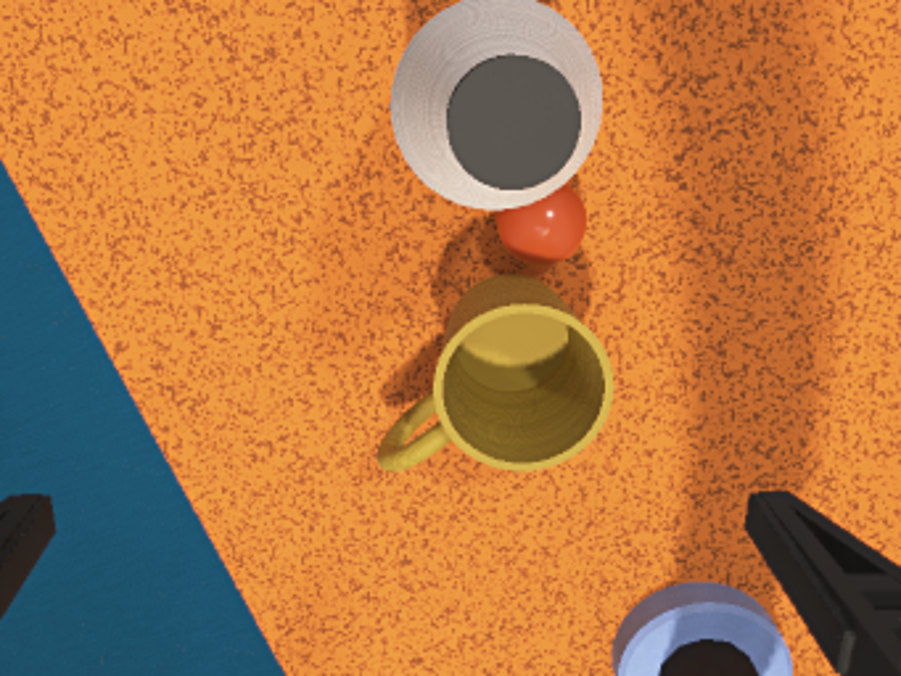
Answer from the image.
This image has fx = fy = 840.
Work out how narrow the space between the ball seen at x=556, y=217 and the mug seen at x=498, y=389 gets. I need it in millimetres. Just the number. 9
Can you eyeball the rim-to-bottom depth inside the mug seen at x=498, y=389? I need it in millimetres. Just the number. 62
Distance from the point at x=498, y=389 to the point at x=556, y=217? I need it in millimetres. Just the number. 99
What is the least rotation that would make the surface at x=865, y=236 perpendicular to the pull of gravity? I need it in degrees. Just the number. 0
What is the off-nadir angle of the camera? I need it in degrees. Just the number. 20
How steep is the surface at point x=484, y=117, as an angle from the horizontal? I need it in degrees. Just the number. 0
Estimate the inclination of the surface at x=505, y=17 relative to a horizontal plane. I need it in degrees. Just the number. 66
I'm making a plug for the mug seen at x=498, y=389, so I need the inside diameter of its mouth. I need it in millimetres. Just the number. 66
